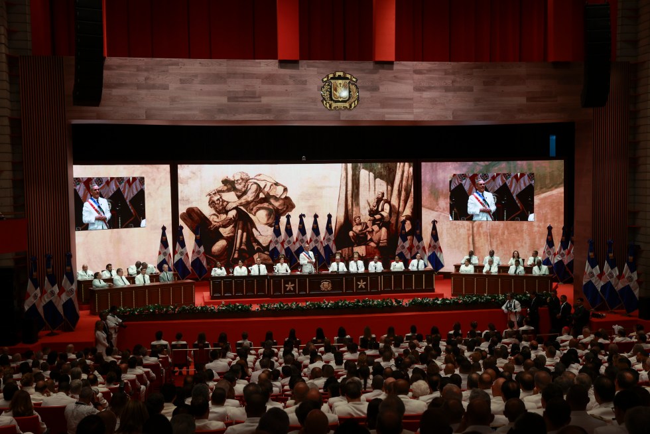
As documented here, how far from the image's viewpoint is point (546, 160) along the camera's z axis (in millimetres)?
21031

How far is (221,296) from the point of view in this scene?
17422 millimetres

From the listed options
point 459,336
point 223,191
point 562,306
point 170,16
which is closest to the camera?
point 459,336

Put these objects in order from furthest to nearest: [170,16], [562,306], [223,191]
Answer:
[223,191] → [170,16] → [562,306]

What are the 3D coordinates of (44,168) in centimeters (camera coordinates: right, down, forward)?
(-690, -120, 1584)

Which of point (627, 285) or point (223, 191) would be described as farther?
point (223, 191)

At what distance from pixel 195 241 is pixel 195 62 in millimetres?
5537

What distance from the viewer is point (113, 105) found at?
53.3 feet

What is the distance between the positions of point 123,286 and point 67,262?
5.06 ft

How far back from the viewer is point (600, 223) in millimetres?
17250

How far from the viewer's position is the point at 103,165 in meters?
19.5

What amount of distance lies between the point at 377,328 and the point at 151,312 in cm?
516

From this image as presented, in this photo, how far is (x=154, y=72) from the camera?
53.7 ft

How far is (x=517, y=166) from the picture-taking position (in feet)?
69.5

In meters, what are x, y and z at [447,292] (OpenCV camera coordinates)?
(3.64, 2.26, 19.14)

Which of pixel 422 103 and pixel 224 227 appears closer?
pixel 422 103

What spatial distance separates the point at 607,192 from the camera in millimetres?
17219

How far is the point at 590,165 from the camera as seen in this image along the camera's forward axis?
57.1 feet

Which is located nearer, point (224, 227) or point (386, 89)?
point (386, 89)

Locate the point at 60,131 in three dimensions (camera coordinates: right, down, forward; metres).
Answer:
(-6.53, -2.10, 15.86)

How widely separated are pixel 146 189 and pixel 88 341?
7134mm

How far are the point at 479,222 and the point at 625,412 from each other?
58.0 ft

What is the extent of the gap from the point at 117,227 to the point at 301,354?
10990 millimetres
